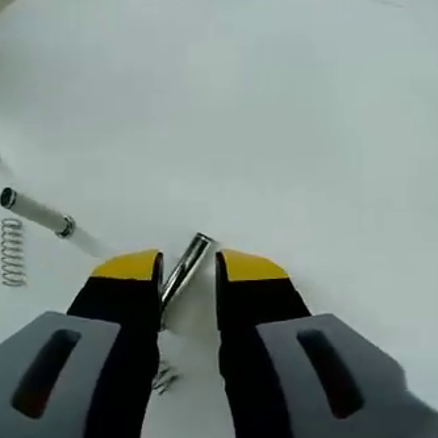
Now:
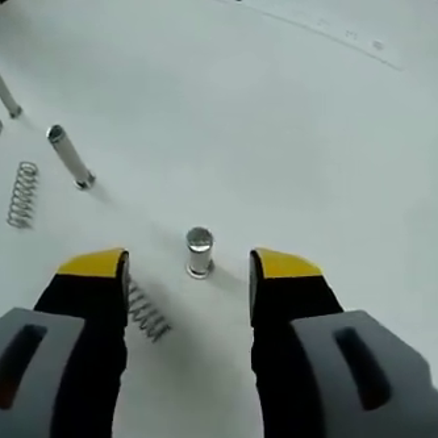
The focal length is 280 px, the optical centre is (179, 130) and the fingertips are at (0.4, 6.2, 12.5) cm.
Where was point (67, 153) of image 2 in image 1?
[32, 209]
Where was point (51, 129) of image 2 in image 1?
[2, 193]
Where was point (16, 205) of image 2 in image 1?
[7, 264]
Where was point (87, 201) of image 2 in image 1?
[69, 249]
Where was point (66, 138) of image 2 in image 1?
[22, 198]
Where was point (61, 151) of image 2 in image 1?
[23, 211]
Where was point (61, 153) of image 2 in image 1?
[21, 213]
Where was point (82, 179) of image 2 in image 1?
[60, 228]
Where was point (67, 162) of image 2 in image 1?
[37, 218]
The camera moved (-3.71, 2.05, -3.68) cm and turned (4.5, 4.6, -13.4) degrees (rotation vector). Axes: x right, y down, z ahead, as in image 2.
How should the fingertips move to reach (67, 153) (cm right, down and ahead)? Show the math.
Match in image 1: (32, 209)
Lens distortion: too large to triangulate
Depth by eye ~ 16.6 cm
Right of the camera ~ -7.0 cm
Down from the camera ~ 1.4 cm
From the fingertips = (right, down, depth) - fingertips = (-7.0, 1.4, 16.6) - (0.4, 6.2, 12.5) = (-7.4, -4.8, 4.1) cm
Between the fingers? no
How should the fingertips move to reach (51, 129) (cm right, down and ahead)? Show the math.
Match in image 1: (2, 193)
Lens distortion: too large to triangulate
Depth by eye ~ 15.7 cm
Right of the camera ~ -7.7 cm
Down from the camera ~ -0.1 cm
From the fingertips = (right, down, depth) - fingertips = (-7.7, -0.1, 15.7) - (0.4, 6.2, 12.5) = (-8.1, -6.3, 3.2) cm
Between the fingers? no
